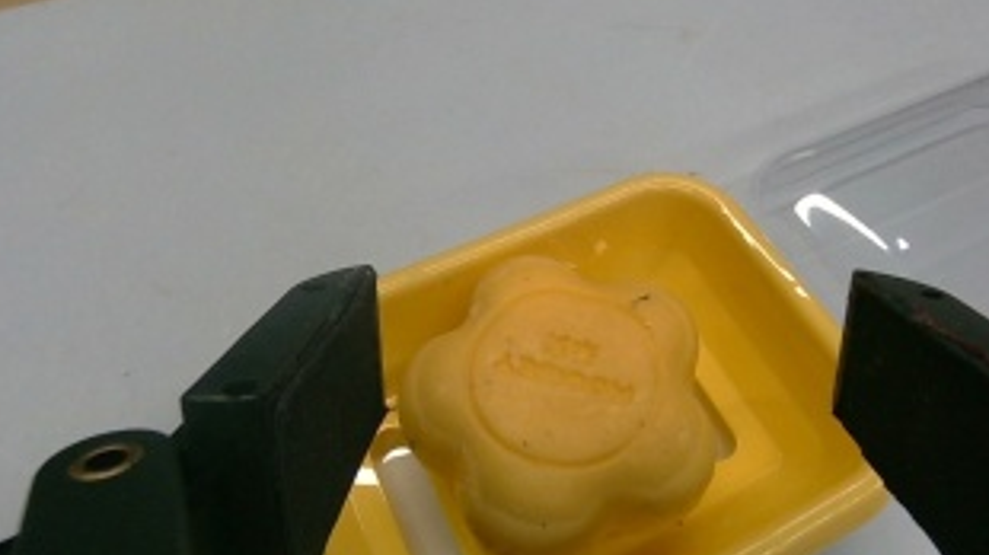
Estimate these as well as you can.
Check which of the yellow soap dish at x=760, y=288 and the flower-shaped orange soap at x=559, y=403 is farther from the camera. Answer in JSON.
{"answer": "yellow soap dish"}
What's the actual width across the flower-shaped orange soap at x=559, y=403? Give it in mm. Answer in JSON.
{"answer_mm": 60}
